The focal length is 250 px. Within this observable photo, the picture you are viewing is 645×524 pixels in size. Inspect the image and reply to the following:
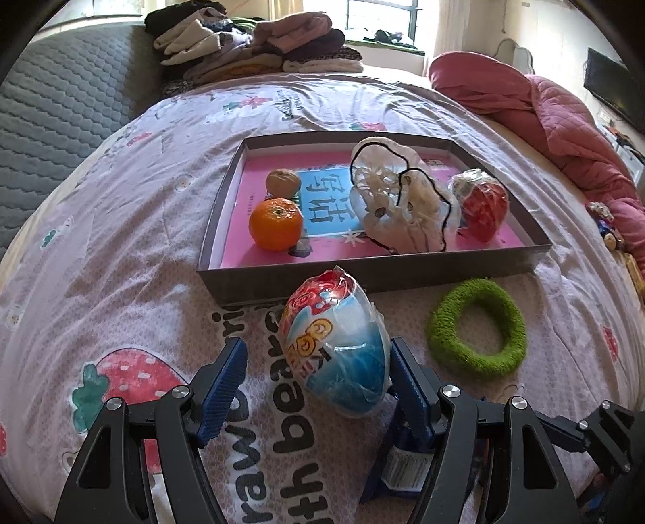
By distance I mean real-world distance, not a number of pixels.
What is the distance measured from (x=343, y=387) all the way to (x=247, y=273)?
8.5cm

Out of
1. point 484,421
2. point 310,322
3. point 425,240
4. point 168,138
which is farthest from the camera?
point 168,138

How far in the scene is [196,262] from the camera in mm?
183

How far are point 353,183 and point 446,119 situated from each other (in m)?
0.463

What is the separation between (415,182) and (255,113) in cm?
38.9

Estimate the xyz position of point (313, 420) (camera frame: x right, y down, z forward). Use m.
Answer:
(-0.003, 0.076, 0.117)

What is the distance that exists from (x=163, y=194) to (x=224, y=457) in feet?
0.890

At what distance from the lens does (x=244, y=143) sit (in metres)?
0.280

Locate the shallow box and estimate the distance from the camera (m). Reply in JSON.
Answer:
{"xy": [375, 278], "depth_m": 0.157}

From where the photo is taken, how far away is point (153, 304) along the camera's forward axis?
161 millimetres

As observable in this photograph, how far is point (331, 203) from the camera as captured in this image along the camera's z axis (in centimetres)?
22.8

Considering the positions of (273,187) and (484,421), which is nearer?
(484,421)

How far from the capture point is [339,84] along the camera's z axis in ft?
1.877

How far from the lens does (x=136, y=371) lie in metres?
0.122

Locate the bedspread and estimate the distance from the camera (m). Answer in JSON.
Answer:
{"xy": [133, 250], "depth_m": 0.190}

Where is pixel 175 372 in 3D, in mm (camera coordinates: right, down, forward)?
(-88, 59, 128)

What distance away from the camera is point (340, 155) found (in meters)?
0.293

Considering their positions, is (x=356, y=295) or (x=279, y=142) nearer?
(x=356, y=295)

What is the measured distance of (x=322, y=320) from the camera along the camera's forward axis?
10.0 cm
